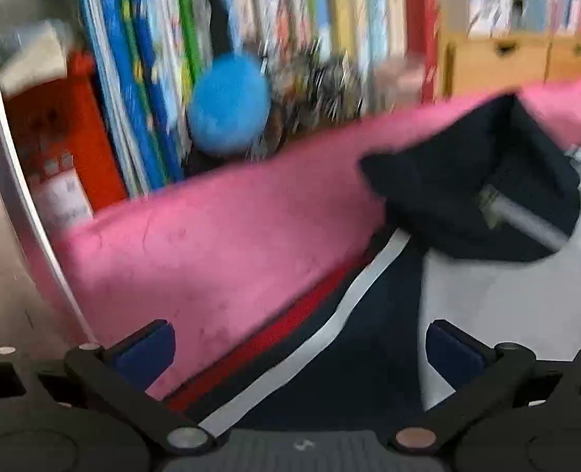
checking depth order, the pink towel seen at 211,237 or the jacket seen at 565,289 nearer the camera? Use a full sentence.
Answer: Of the pink towel seen at 211,237 and the jacket seen at 565,289, the lower depth value goes to the jacket.
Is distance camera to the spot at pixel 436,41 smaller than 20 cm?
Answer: No
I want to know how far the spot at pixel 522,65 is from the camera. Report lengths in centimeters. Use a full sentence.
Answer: Measured from the camera, the spot at pixel 522,65 is 44.5 cm away.
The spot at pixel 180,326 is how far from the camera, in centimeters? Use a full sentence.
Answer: The spot at pixel 180,326 lies at roughly 20.6 cm from the camera.
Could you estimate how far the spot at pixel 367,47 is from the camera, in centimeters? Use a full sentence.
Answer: The z-distance from the camera to the spot at pixel 367,47 is 38.4 cm.
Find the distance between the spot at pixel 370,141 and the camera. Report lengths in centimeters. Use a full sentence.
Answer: The spot at pixel 370,141 is at a depth of 35.7 cm.
